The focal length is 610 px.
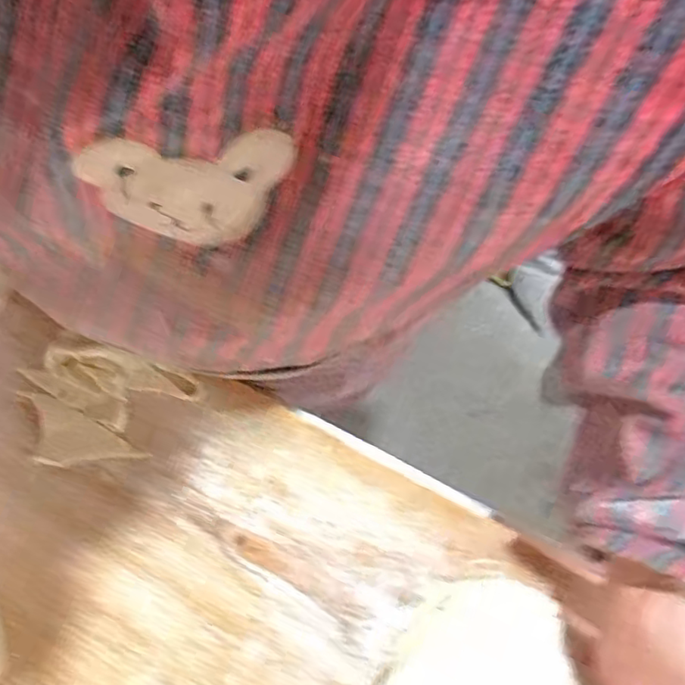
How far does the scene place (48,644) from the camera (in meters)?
0.363

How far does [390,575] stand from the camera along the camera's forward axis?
0.409 metres

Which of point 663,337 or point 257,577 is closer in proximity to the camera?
point 663,337

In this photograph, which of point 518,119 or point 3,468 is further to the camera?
point 3,468

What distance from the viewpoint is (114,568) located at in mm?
385

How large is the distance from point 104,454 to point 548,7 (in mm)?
358

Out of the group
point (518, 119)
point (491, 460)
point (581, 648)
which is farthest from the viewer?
point (491, 460)

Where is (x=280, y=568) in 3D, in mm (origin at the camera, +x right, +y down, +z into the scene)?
(-46, 152, 403)

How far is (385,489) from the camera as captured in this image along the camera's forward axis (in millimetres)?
421

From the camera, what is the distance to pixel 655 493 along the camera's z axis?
1.136ft

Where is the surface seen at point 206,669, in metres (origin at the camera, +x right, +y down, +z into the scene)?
(-0.091, 0.212, 0.377)

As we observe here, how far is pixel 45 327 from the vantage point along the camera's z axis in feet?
1.409

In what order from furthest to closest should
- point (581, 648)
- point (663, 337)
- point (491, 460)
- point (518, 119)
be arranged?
point (491, 460)
point (581, 648)
point (663, 337)
point (518, 119)

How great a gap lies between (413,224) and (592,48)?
68 mm

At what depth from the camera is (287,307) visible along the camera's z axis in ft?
0.807

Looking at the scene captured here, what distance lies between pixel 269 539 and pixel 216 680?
0.093 meters

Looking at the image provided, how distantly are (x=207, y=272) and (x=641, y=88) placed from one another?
0.162m

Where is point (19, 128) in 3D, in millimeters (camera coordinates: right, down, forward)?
(-110, -72, 189)

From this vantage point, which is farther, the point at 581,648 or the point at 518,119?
the point at 581,648

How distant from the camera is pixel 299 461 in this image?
42.3cm

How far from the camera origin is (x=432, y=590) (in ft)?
1.359

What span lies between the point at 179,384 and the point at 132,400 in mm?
35

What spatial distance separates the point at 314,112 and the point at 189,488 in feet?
0.950
